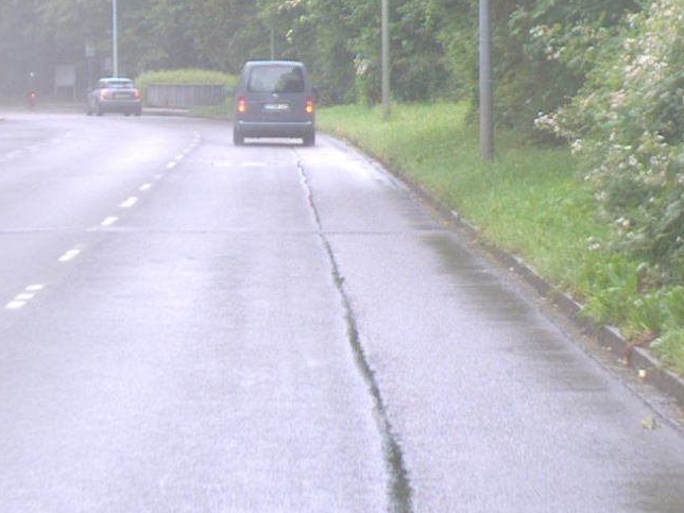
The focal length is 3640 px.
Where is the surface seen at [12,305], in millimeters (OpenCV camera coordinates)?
(-2097, 306, 23122)

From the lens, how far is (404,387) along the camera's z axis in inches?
703

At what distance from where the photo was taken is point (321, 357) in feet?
63.4

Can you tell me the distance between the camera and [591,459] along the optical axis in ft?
47.2

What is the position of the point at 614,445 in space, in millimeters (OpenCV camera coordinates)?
(1156, 794, 15483)

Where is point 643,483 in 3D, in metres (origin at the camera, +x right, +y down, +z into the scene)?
(1.13, 0.85, 13.74)

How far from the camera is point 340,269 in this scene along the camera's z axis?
27.4m

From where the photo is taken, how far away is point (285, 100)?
77.4m

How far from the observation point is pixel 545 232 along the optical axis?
2920cm

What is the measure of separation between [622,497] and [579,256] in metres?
12.1

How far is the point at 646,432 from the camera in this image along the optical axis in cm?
1556

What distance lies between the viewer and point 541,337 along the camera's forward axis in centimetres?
2069

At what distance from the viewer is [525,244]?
30542mm
